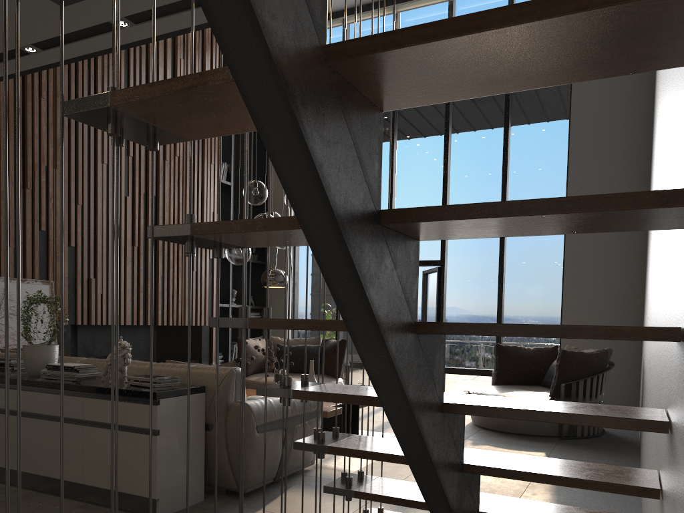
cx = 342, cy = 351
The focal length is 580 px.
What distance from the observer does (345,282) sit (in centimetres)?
112

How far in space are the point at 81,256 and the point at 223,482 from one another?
394 centimetres

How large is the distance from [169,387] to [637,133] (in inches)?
266

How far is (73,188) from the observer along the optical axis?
621cm

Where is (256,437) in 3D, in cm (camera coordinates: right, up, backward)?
(-51, -51, -350)

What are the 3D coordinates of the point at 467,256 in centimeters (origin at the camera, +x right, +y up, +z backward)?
(184, 139, -856)

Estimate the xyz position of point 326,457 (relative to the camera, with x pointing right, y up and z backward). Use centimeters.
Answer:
(-13, -85, -468)

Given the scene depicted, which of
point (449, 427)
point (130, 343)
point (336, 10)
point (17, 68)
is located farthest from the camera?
point (336, 10)

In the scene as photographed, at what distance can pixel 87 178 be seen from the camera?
21.0 ft

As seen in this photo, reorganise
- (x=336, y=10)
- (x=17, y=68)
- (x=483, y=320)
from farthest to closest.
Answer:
(x=336, y=10), (x=483, y=320), (x=17, y=68)

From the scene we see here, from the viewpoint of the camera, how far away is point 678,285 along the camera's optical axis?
1.35 metres

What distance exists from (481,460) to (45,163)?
5761 mm

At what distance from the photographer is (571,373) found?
576 centimetres

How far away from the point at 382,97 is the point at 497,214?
305 mm

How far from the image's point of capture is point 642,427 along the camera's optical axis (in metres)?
1.40

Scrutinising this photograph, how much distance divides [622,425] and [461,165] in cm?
777

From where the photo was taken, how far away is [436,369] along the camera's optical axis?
1548mm

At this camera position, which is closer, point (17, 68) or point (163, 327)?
point (17, 68)

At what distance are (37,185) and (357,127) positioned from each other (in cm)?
582

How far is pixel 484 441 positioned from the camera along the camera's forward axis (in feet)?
18.3

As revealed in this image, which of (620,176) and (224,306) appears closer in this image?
(620,176)

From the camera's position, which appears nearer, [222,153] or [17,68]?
[17,68]

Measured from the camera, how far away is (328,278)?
1.13 m
